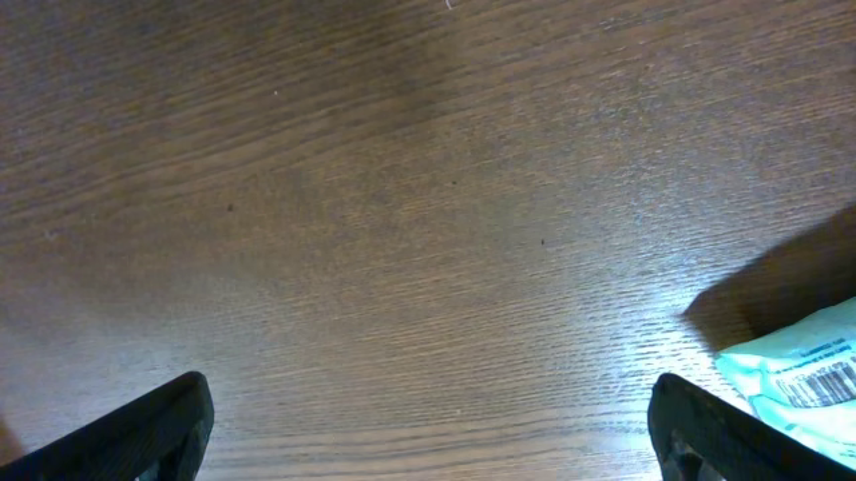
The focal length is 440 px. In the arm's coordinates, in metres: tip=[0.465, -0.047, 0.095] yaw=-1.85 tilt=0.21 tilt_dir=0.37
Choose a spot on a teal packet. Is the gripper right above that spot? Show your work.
Teal packet: at (789, 369)
Spot straight below the gripper: (454, 258)
Error right in the picture ≈ 0.125 m
Error up in the picture ≈ -0.027 m
Picture right, in the arm's axes = (cos(yaw), sin(yaw)) = (cos(-1.85), sin(-1.85)) = (-0.276, -0.961)
Picture up, in the arm's axes = (-sin(yaw), cos(yaw)) = (0.961, -0.276)
Move = error right × picture right + error up × picture up = 0.125 × (-0.276, -0.961) + (-0.027) × (0.961, -0.276) = (-0.060, -0.113) m
New position = tip + move = (0.465, -0.047) + (-0.060, -0.113) = (0.405, -0.160) m
Length of the move = √((-0.060)² + (-0.113)²) = 0.128 m
Lined up (within 0.02 m)? 0.128 ≥ 0.02, so no
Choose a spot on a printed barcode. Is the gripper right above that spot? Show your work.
Printed barcode: at (824, 388)
Spot straight below the gripper: (454, 258)
Error right in the picture ≈ 0.134 m
Error up in the picture ≈ -0.031 m
Picture right, in the arm's axes = (cos(yaw), sin(yaw)) = (cos(-1.85), sin(-1.85)) = (-0.276, -0.961)
Picture up, in the arm's axes = (-sin(yaw), cos(yaw)) = (0.961, -0.276)
Move = error right × picture right + error up × picture up = 0.134 × (-0.276, -0.961) + (-0.031) × (0.961, -0.276) = (-0.067, -0.120) m
New position = tip + move = (0.465, -0.047) + (-0.067, -0.120) = (0.398, -0.167) m
Length of the move = √((-0.067)² + (-0.120)²) = 0.137 m
Lined up (within 0.02 m)? 0.137 ≥ 0.02, so no
